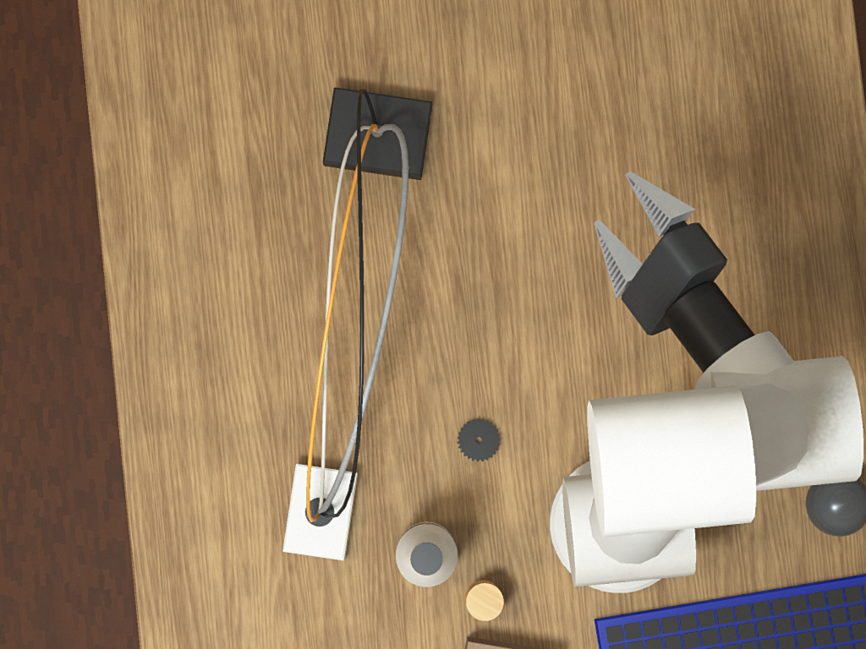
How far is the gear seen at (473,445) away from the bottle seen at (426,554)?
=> about 25 centimetres
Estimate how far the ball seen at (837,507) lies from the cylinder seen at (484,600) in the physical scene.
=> about 37 centimetres
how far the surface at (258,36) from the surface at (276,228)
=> about 20 centimetres
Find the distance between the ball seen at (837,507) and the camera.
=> about 217 centimetres
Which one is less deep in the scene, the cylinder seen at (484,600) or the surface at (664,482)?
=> the surface at (664,482)
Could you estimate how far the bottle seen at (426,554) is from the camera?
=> about 200 centimetres
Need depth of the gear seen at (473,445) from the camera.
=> about 223 centimetres
